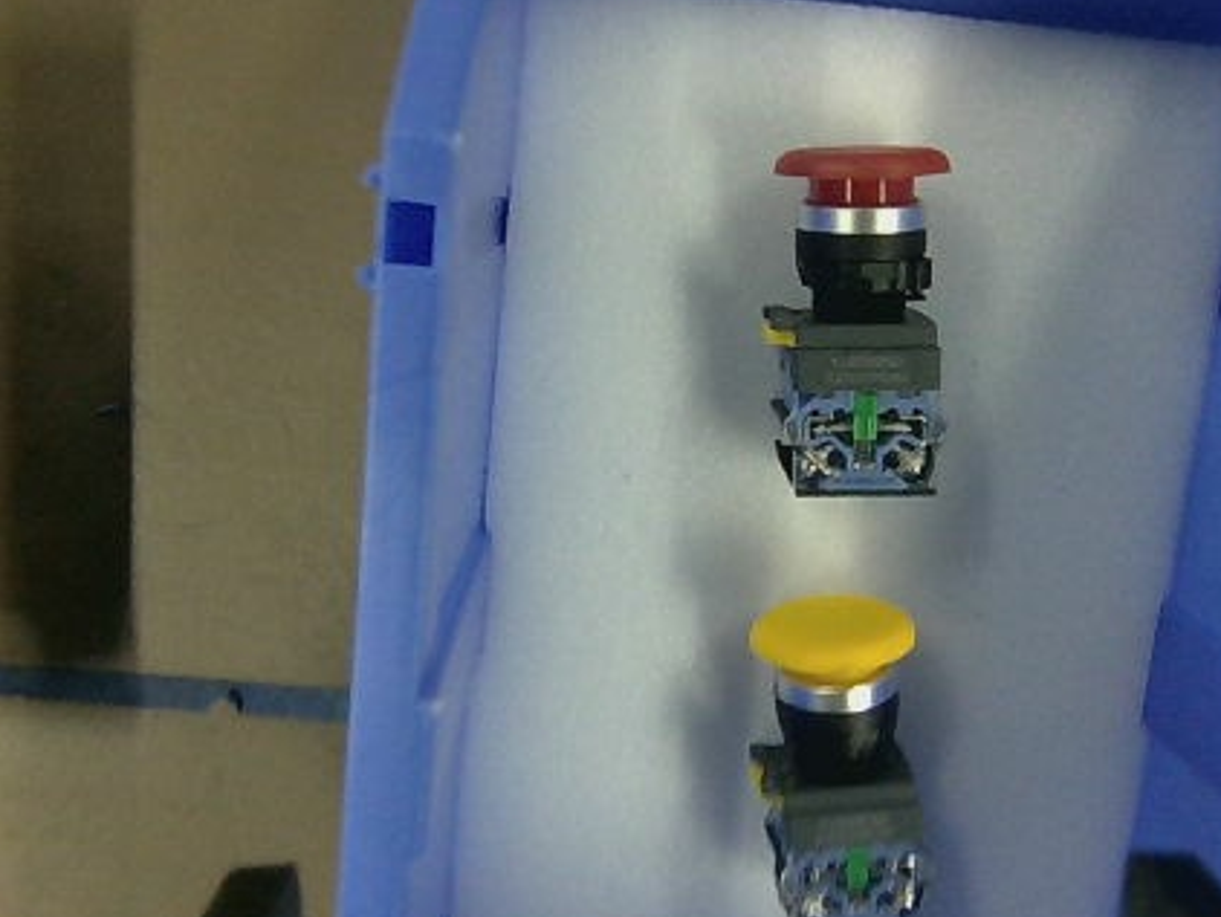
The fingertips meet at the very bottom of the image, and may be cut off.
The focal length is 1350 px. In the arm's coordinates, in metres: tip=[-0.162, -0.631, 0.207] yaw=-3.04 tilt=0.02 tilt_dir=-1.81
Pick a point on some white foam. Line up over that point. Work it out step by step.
White foam: at (646, 522)
Where the gripper would land: (650, 569)
Gap right in the picture: about -0.001 m
Gap up in the picture: about 0.012 m
Picture right, in the arm's axes = (cos(yaw), sin(yaw)) = (cos(-3.04), sin(-3.04)) = (-0.995, -0.101)
Picture up, in the arm's axes = (-sin(yaw), cos(yaw)) = (0.101, -0.995)
Move = gap right * picture right + gap up * picture up = -0.001 * (-0.995, -0.101) + 0.012 * (0.101, -0.995) = (0.002, -0.012) m
Goal = tip + move = (-0.162, -0.631) + (0.002, -0.012) = (-0.160, -0.643) m
Length of the move = sqrt(0.002^2 + (-0.012)^2) = 0.012 m
Lined up to begin with (within 0.02 m)? 0.012 < 0.02, so yes
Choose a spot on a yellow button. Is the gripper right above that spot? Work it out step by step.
Yellow button: at (840, 637)
Where the gripper would land: (650, 569)
Gap right in the picture: about 0.043 m
Gap up in the picture: about -0.012 m
Picture right, in the arm's axes = (cos(yaw), sin(yaw)) = (cos(-3.04), sin(-3.04)) = (-0.995, -0.101)
Picture up, in the arm's axes = (-sin(yaw), cos(yaw)) = (0.101, -0.995)
Move = gap right * picture right + gap up * picture up = 0.043 * (-0.995, -0.101) + (-0.012) * (0.101, -0.995) = (-0.044, 0.008) m
Goal = tip + move = (-0.162, -0.631) + (-0.044, 0.008) = (-0.206, -0.623) m
Length of the move = sqrt((-0.044)^2 + 0.008^2) = 0.045 m
Lined up (within 0.02 m)? 0.045 >= 0.02, so no
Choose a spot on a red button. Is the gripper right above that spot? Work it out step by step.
Red button: at (852, 175)
Where the gripper would land: (650, 569)
Gap right in the picture: about 0.044 m
Gap up in the picture: about 0.094 m
Picture right, in the arm's axes = (cos(yaw), sin(yaw)) = (cos(-3.04), sin(-3.04)) = (-0.995, -0.101)
Picture up, in the arm's axes = (-sin(yaw), cos(yaw)) = (0.101, -0.995)
Move = gap right * picture right + gap up * picture up = 0.044 * (-0.995, -0.101) + 0.094 * (0.101, -0.995) = (-0.034, -0.098) m
Goal = tip + move = (-0.162, -0.631) + (-0.034, -0.098) = (-0.196, -0.729) m
Length of the move = sqrt((-0.034)^2 + (-0.098)^2) = 0.104 m
Lined up (within 0.02 m)? 0.104 >= 0.02, so no
